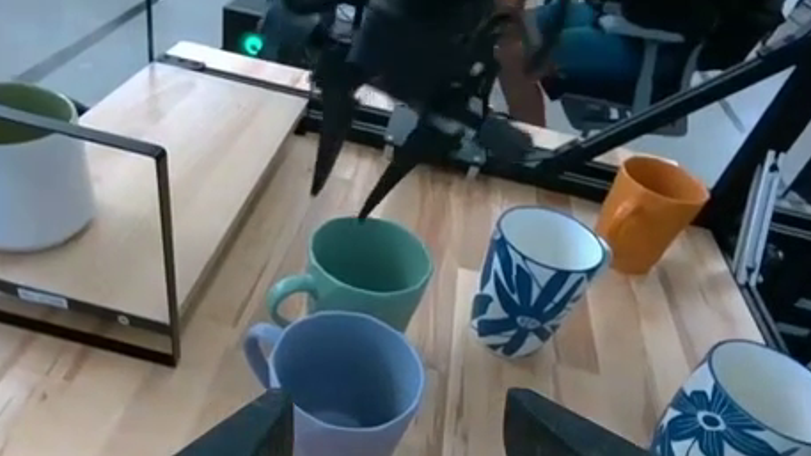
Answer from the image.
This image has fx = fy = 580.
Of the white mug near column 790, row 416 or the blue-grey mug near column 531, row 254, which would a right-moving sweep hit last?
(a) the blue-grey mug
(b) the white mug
(b)
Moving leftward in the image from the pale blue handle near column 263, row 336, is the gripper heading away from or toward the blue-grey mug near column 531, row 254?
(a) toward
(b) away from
(b)
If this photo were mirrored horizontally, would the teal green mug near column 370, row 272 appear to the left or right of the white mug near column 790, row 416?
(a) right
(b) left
(a)
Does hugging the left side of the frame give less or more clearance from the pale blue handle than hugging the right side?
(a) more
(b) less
(b)
